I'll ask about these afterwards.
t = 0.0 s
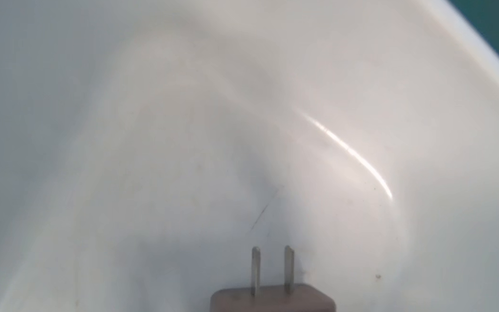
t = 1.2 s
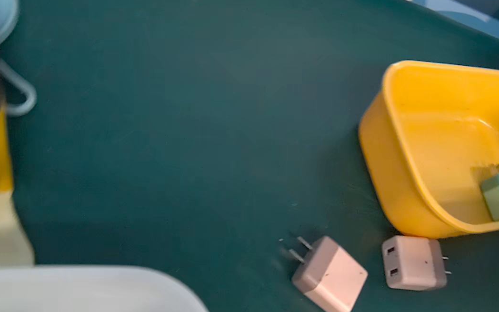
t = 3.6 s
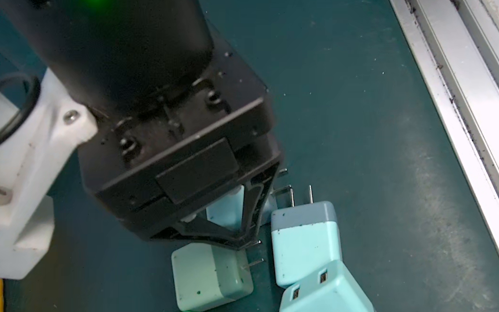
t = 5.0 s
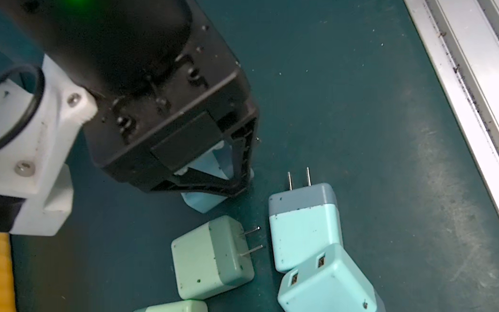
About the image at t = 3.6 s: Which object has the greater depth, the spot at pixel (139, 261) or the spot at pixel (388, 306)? spot at pixel (139, 261)
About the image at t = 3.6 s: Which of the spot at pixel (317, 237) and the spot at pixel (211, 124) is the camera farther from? spot at pixel (317, 237)
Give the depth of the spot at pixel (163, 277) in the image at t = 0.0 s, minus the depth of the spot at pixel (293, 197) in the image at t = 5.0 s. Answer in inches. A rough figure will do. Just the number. -3
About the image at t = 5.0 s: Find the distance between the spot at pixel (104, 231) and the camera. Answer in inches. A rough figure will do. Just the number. 11
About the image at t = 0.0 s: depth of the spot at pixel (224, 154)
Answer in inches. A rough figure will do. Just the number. 5
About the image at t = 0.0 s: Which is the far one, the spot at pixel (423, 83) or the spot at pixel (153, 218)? spot at pixel (153, 218)
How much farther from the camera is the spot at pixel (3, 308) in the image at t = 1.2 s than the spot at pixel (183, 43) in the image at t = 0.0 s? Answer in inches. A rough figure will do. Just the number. 2
